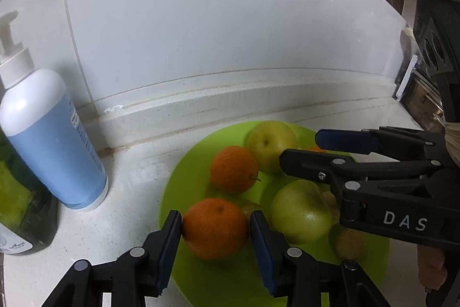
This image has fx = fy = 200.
Putting the orange at pixel (215, 225) and the green apple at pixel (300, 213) in a lunchbox without changing their sideways order in the image, on which side does the green apple end up: right or left? right
In a top-bottom mirrored copy of this photo, which side shows the green apple, left or right? right
